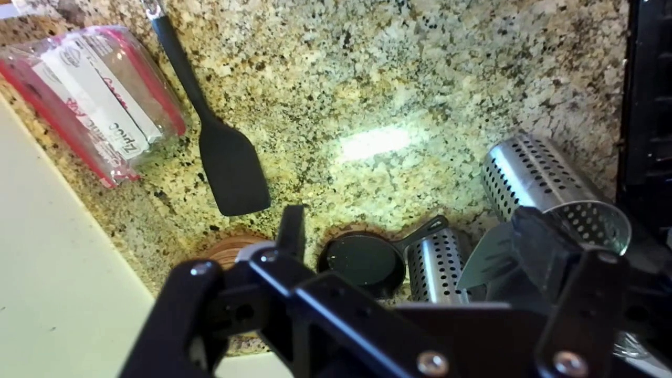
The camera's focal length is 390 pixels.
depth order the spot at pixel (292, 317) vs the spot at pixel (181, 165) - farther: the spot at pixel (181, 165)
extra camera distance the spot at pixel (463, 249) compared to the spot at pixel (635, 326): 50.7 cm
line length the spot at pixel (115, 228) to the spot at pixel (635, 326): 64.8 cm
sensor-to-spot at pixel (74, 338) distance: 52.2 cm
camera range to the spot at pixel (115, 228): 59.6 cm
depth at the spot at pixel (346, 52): 52.7 cm
